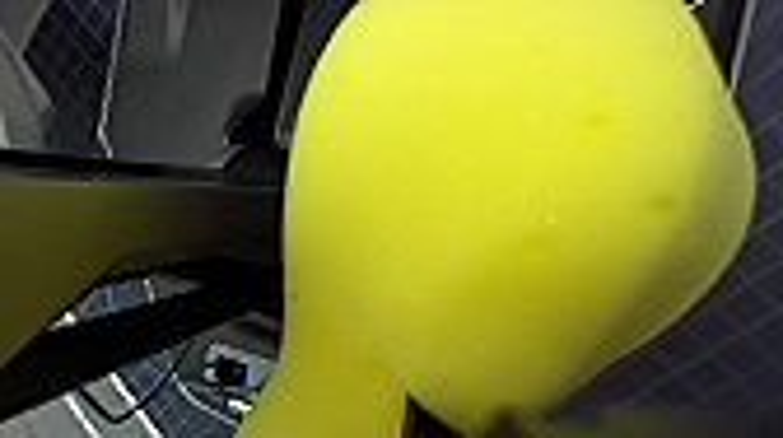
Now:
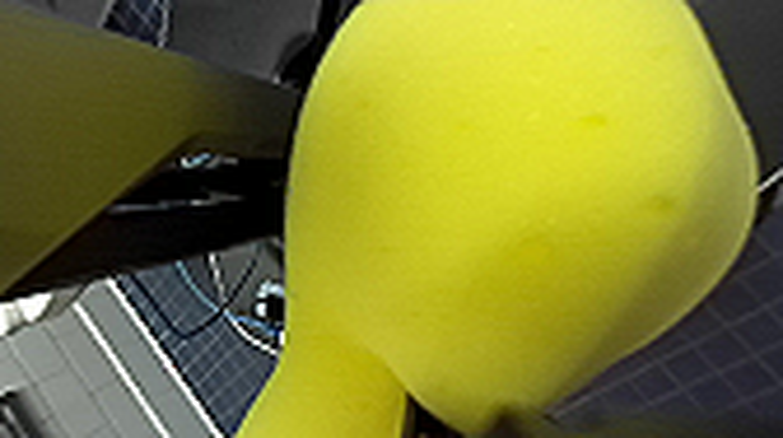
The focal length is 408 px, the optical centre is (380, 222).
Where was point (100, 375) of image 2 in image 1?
out of view
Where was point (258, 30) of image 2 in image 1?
[208, 90]
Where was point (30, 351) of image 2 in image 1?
out of view
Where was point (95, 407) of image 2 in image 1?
out of view
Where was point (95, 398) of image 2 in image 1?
out of view
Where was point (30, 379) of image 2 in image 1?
out of view
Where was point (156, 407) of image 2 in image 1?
out of view
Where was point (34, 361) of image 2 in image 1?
out of view
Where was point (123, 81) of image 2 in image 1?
[41, 228]
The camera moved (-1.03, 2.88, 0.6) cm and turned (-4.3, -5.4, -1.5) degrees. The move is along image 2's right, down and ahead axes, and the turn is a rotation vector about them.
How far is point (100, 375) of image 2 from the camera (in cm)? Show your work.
In image 1: out of view, so can't triangulate
Depth by eye ≈ 96.4 cm
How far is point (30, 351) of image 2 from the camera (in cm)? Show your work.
In image 1: out of view, so can't triangulate
Depth by eye ≈ 91.2 cm
